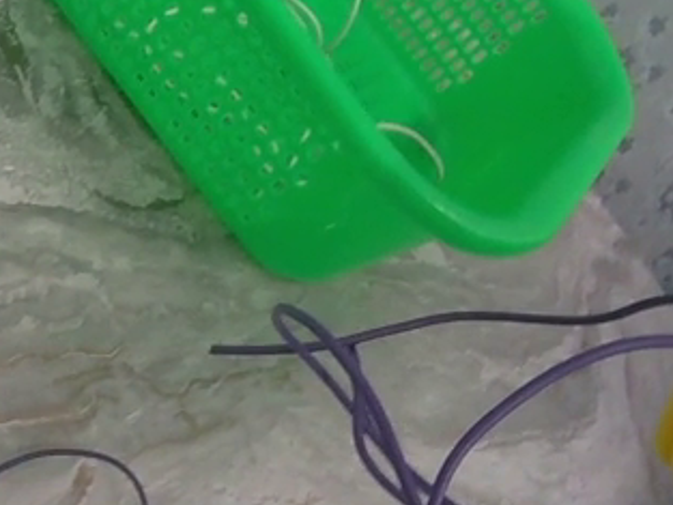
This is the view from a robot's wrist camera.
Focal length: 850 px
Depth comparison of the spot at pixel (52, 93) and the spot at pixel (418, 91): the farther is the spot at pixel (418, 91).
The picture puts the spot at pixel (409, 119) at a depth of 47.1 centimeters.
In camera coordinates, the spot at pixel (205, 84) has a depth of 29.6 centimeters.
